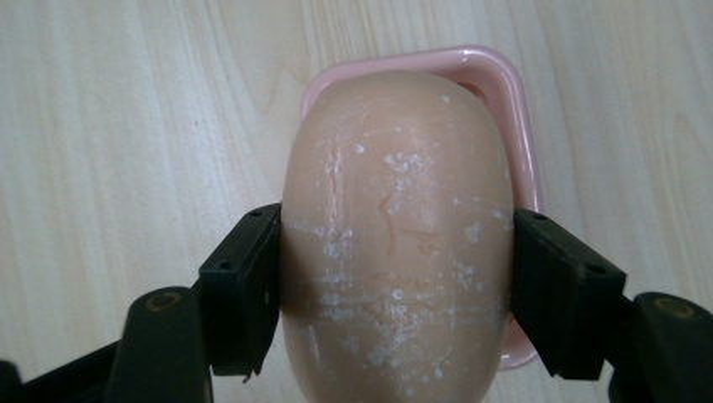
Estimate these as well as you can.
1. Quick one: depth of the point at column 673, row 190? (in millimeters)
165 mm.
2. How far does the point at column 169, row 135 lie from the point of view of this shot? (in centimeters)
The depth is 17.2 cm.
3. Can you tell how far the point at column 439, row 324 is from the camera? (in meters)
It's roughly 0.069 m from the lens.
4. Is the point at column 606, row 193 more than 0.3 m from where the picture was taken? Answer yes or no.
No.
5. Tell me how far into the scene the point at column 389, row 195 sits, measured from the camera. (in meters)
I'd estimate 0.069 m.
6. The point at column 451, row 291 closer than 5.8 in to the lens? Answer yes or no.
Yes.
